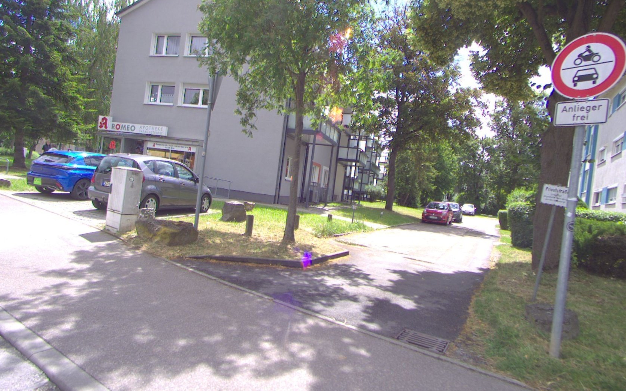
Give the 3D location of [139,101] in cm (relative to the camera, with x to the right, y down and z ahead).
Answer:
(-1032, -540, 2185)

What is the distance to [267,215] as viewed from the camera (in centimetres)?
1279

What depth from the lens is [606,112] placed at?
3.42 m

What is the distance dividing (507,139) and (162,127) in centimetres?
5725

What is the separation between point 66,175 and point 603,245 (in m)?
14.3

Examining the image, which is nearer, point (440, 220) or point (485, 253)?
point (485, 253)

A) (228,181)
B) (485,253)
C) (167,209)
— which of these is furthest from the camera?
(228,181)

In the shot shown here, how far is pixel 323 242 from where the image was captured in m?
9.37

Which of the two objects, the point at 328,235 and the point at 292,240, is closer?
the point at 292,240

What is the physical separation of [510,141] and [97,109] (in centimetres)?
5575

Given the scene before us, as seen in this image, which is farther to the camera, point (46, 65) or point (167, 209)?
point (46, 65)

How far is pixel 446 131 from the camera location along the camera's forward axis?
80.3ft

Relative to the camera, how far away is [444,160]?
177 feet

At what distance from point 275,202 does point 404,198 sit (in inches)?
1329

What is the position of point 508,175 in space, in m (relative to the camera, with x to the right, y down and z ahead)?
(32.08, -3.08, 61.32)

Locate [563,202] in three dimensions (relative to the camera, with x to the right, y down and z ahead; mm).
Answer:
(3859, 101, 5768)

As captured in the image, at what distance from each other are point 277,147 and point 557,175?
44.3ft

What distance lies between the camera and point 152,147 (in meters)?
21.1

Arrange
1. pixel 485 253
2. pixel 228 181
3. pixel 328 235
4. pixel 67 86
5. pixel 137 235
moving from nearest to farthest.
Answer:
pixel 137 235 → pixel 328 235 → pixel 485 253 → pixel 228 181 → pixel 67 86

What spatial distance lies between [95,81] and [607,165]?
3696 centimetres

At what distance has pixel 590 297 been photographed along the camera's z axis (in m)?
6.76

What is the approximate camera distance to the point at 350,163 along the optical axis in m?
31.4

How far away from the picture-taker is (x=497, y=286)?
275 inches
